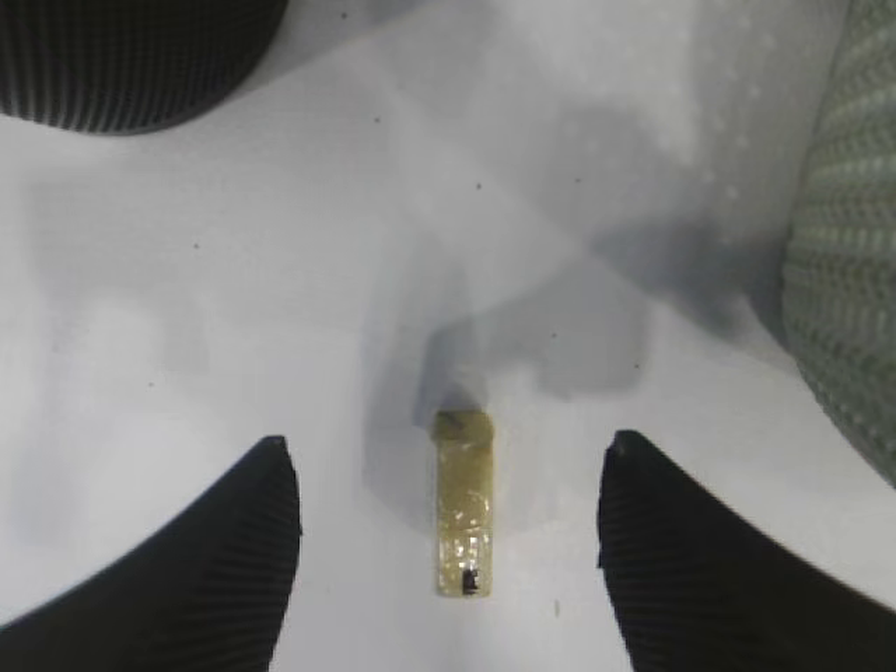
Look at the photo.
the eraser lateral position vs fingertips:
Right 0.004m.
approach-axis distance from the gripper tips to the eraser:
0.007m.
